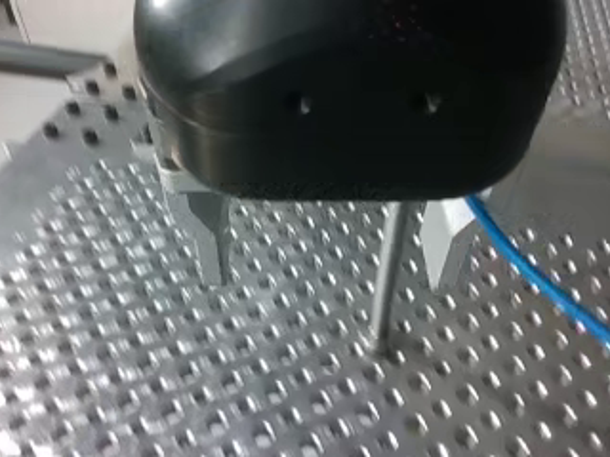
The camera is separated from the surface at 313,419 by 24.2 cm.
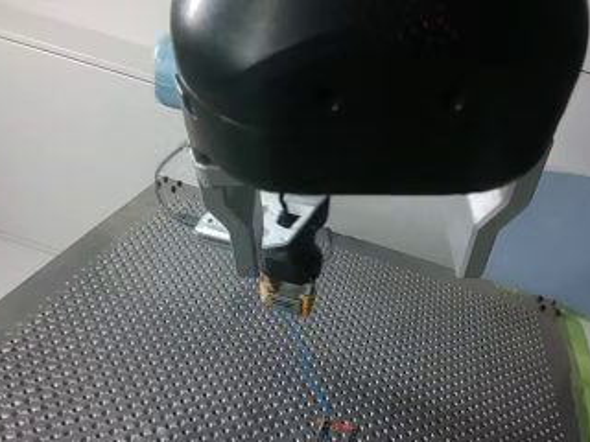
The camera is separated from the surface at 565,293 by 111.2 cm.
